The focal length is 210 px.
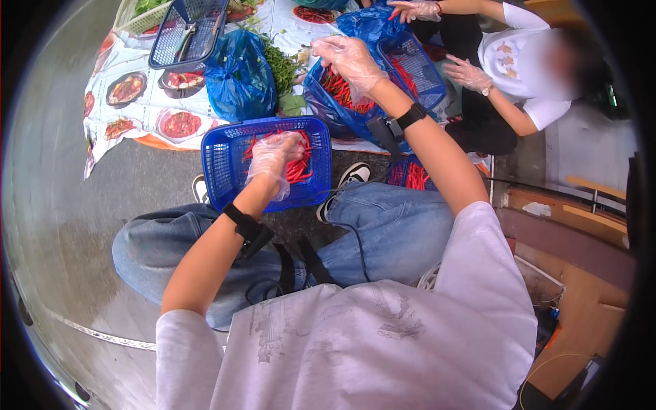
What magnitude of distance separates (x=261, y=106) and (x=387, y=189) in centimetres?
46.0

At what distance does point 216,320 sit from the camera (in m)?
0.325

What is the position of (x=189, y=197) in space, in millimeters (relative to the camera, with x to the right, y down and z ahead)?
(-477, -27, 655)

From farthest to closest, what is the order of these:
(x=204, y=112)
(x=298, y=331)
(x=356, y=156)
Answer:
(x=356, y=156) → (x=204, y=112) → (x=298, y=331)

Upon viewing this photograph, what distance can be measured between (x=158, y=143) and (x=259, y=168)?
21.28 inches

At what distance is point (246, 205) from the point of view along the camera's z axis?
332mm

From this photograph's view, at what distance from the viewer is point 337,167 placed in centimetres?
78.8

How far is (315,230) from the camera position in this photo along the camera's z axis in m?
0.820

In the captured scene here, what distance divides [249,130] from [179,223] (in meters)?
0.377

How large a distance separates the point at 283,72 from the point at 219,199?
487 mm

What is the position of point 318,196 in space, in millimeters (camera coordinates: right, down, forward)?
(-8, -24, 557)

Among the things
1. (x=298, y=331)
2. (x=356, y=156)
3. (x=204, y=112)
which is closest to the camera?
(x=298, y=331)

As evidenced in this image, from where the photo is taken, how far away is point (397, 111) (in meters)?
0.287

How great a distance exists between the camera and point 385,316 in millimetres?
246

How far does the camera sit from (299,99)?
2.258 feet

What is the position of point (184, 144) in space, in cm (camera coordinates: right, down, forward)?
(-48.4, -21.5, 60.7)

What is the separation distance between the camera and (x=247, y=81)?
534 millimetres

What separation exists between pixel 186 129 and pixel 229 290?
58.5cm

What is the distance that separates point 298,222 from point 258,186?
457 mm

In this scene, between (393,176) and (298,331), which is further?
(393,176)

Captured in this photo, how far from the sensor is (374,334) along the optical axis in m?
0.212

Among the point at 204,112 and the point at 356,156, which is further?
the point at 356,156

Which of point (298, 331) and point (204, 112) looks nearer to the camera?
point (298, 331)
